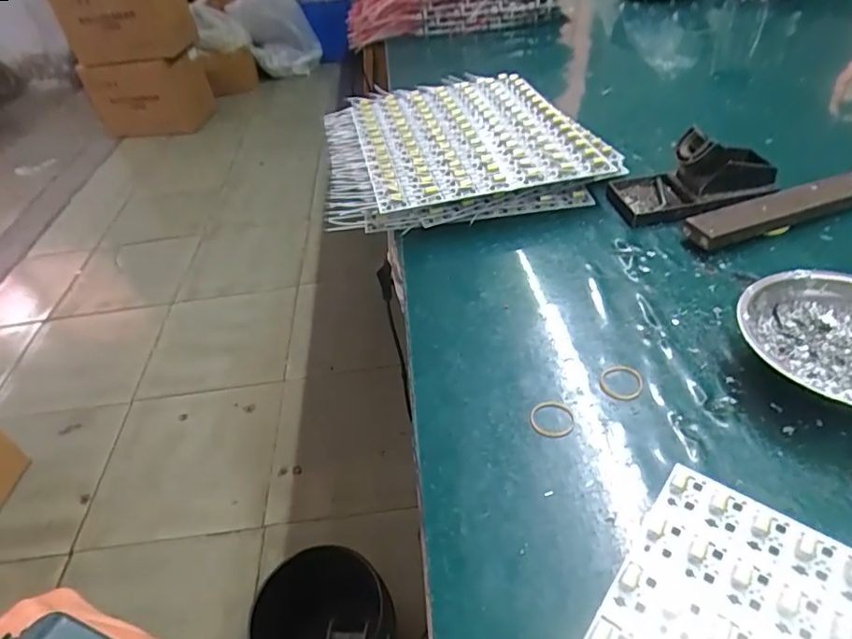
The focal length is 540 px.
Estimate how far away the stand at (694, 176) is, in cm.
52.6
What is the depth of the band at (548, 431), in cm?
37.2
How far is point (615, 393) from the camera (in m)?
0.389
